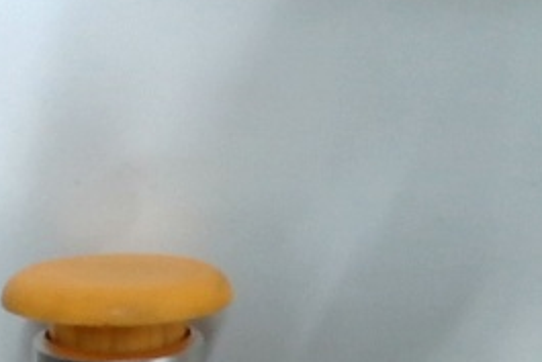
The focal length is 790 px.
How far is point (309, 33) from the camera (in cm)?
16.5
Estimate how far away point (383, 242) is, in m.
0.184
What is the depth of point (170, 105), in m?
0.175
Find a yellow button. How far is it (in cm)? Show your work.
Position in the image: (111, 307)
Edges: (5, 306), (226, 306)
Apparent size = 226 - 5 = 221 px
Real size ≈ 4.0 cm
Distance = focal length * real size / apparent size = 790 * 4.0 / 221 = 14.3 cm
